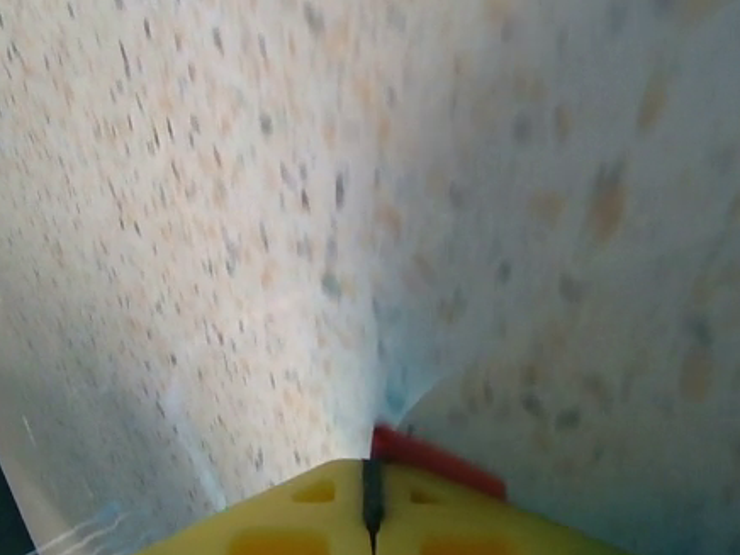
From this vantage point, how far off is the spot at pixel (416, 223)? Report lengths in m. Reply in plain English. From the viewpoint of this photo, the spot at pixel (416, 223) is 0.072 meters away.
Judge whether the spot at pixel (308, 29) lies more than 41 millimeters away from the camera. Yes.
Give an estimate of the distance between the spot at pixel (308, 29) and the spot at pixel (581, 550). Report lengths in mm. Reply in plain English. Measured point to point, the spot at pixel (308, 29) and the spot at pixel (581, 550) are 62 millimeters apart.
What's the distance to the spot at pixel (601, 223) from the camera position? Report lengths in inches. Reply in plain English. The spot at pixel (601, 223) has a depth from the camera of 2.2 inches.
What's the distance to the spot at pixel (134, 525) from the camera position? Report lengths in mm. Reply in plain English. From where the picture was taken, the spot at pixel (134, 525) is about 250 millimeters away.
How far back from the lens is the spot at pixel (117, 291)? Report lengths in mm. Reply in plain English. Relative to the camera, the spot at pixel (117, 291) sits at a depth of 164 millimeters.
